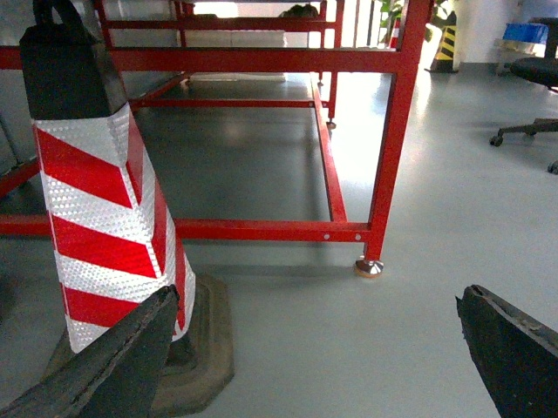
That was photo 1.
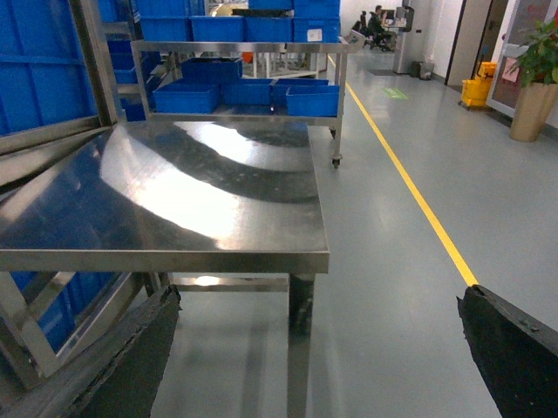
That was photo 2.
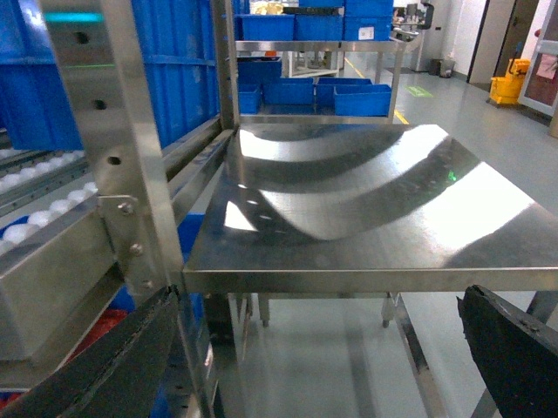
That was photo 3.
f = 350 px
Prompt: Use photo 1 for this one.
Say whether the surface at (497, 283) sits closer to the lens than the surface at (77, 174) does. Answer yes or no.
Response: no

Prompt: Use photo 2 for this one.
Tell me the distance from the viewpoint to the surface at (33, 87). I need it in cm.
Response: 78.9 cm

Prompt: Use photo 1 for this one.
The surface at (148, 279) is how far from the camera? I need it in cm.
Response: 58.3 cm

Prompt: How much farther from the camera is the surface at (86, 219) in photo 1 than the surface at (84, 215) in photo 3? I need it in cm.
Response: 20.2 cm

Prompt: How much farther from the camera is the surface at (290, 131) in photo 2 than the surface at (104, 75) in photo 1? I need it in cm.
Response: 45.7 cm

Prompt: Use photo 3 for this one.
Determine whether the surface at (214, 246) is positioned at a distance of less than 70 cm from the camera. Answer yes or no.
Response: yes

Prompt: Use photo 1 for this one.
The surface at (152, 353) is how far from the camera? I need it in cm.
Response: 8.3 cm

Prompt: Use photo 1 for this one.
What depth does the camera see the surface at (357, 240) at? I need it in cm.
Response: 91.3 cm

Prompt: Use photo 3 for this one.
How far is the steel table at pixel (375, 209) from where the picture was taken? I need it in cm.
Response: 56.1 cm

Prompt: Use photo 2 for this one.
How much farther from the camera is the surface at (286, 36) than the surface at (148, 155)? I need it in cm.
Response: 165.2 cm

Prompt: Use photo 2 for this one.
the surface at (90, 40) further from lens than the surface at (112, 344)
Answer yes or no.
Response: yes

